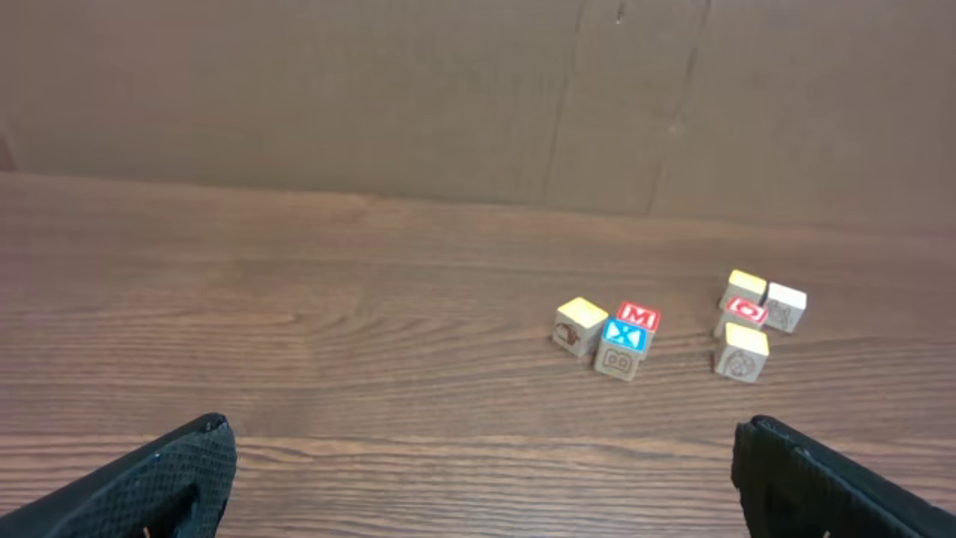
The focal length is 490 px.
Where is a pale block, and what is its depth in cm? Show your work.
Location: (578, 320)
Endpoints: (566, 349), (589, 304)
Apparent size = sqrt((589 - 566)^2 + (349 - 304)^2) = 51 px
Actual size ≈ 4.0 cm
Depth = focal length * actual size / apparent size = 490 * 4.0 / 51 = 38.4 cm
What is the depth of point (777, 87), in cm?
58.7
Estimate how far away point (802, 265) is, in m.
0.565
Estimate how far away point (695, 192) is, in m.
0.647
